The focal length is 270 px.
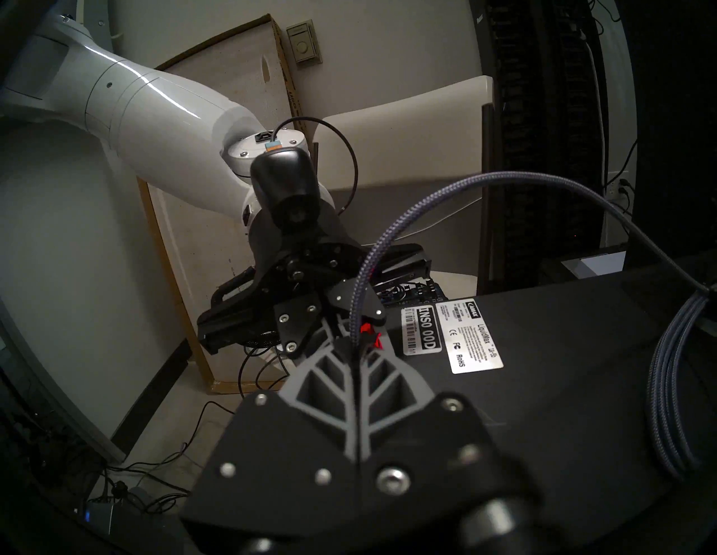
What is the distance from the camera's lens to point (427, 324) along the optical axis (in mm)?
197

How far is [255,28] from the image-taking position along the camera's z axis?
0.698 meters

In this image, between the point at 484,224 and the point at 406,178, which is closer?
the point at 484,224

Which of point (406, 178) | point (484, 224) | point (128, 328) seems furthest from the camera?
point (128, 328)

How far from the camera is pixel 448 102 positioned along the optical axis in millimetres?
552

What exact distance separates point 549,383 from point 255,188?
0.193 metres

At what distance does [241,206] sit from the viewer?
0.752 feet

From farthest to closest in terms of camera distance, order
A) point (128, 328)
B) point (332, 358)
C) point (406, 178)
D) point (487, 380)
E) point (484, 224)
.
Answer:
point (128, 328), point (406, 178), point (484, 224), point (487, 380), point (332, 358)

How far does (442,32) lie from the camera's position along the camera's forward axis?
0.715m

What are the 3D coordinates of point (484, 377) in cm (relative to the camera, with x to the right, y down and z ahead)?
(7.4, 6.1, 14.9)

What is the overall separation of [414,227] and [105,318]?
125.0cm

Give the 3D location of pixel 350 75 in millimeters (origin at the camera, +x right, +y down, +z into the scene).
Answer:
(-14, -620, 805)

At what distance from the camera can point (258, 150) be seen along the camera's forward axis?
9.08 inches

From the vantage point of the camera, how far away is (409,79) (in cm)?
79.3

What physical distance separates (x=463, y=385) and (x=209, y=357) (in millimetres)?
1168

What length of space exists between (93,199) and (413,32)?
50.77 inches

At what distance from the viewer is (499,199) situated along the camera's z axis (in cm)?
85.0

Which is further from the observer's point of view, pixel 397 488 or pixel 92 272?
pixel 92 272

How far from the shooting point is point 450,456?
0.184ft

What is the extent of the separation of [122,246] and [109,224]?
0.101 m

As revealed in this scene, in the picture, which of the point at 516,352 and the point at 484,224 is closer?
the point at 516,352

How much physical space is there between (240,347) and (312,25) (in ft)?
3.775

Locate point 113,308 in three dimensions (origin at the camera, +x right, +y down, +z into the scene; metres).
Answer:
(-0.952, 0.151, 0.936)
